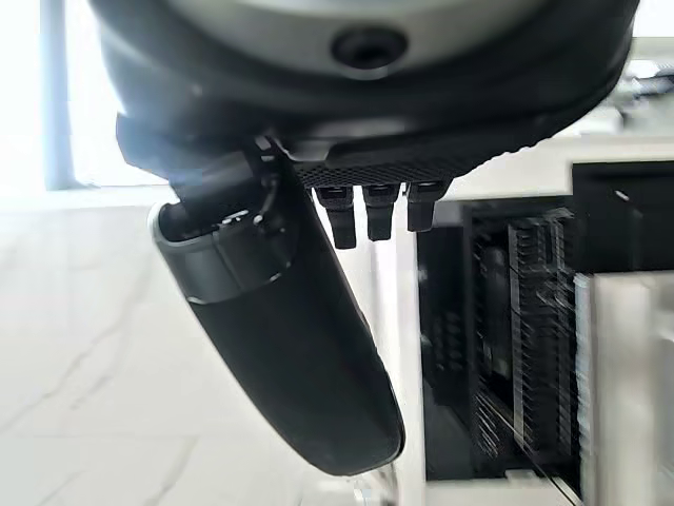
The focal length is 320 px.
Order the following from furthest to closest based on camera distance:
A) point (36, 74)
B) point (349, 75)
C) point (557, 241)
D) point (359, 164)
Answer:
point (36, 74) > point (557, 241) > point (359, 164) > point (349, 75)

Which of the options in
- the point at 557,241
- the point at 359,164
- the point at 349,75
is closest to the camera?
the point at 349,75

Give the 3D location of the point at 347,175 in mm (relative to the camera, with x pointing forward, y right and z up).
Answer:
(81, 3, 23)

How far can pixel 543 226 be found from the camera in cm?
56.0

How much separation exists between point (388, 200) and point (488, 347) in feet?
1.859

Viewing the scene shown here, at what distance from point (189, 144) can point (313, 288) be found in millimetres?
36

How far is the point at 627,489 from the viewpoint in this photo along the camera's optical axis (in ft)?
0.948

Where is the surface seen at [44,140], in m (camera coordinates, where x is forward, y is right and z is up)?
(0.933, -0.867, 0.367)

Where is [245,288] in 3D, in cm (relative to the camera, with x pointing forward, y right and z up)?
(6.4, -1.8, -0.5)

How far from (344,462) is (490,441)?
0.647 metres

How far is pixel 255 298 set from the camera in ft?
0.215

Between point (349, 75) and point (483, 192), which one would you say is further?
point (483, 192)

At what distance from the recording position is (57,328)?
97.6 centimetres

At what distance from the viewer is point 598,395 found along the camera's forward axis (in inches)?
11.27

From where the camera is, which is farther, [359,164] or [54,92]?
[54,92]

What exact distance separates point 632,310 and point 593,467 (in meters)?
0.149

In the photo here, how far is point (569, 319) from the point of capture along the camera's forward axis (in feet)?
1.933

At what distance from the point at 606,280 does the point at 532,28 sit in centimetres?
32.9

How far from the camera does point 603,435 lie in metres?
0.288

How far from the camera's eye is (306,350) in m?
0.074

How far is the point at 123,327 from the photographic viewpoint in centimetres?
98.3

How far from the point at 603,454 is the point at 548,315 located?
34.6 centimetres
